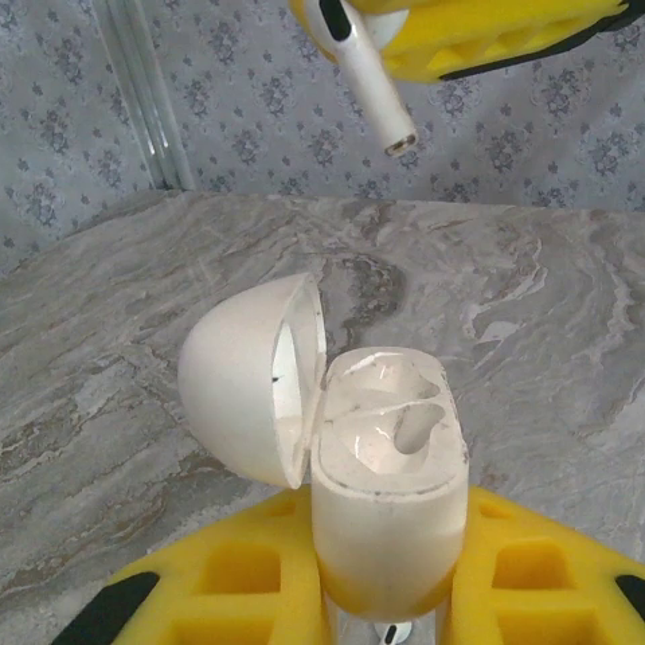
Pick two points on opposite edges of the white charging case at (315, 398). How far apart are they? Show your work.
Real size ≈ 4.6 cm
Endpoints: (231, 298), (455, 563)
Size in pixels = √((455 - 231)² + (563 - 298)²) = 347 px
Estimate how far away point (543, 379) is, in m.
0.349
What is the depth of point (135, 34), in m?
0.663
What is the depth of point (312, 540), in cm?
7.0
